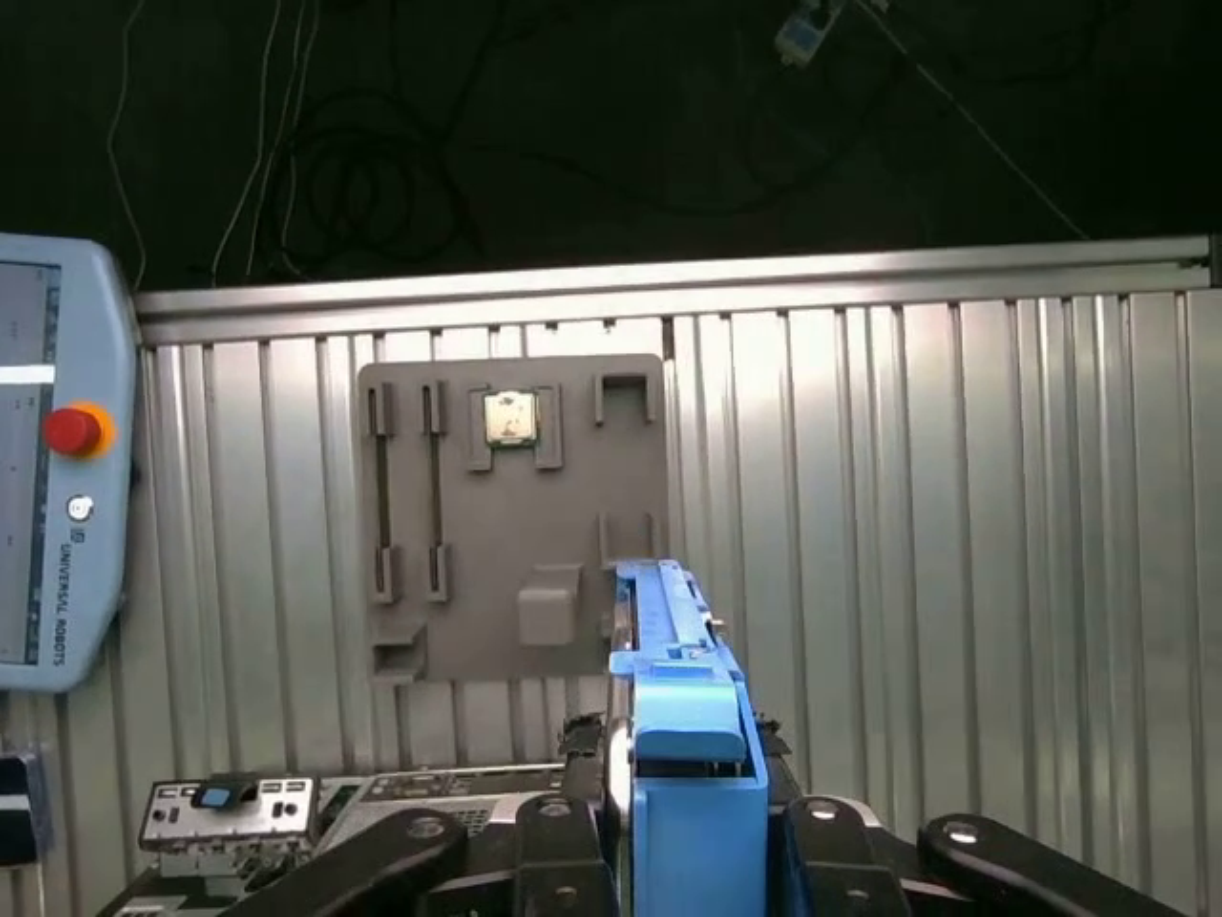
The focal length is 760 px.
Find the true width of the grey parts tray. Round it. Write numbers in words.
Eight inches.
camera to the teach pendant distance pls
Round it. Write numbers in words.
Nineteen inches.
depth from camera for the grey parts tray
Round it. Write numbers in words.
Twenty inches.
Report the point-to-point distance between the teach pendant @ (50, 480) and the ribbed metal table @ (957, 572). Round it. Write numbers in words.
Twenty-four inches.
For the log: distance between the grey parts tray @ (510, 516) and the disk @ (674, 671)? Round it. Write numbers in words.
Fifteen inches.
